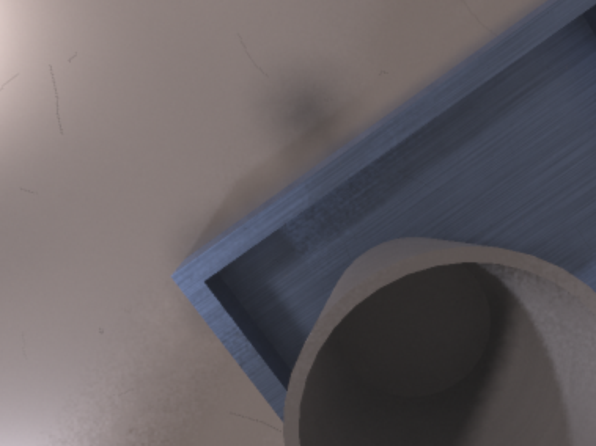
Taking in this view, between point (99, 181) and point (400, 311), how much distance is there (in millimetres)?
93

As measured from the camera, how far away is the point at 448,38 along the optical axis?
0.215 metres

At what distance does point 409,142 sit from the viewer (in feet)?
0.710

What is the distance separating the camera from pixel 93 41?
216 millimetres

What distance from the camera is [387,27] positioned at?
0.215m

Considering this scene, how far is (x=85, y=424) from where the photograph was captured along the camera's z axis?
0.763 ft

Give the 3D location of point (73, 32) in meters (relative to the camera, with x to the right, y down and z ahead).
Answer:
(-0.062, -0.052, 0.216)

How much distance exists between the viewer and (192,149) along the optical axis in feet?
0.723

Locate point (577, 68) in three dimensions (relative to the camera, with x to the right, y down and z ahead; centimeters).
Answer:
(7.7, -4.3, 21.3)

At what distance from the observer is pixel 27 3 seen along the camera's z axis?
215mm

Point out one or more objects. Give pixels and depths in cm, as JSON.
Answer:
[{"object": "cup", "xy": [463, 413], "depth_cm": 20.7}, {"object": "tray", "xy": [537, 181], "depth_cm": 21.7}]

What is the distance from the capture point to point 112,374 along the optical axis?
0.755 ft
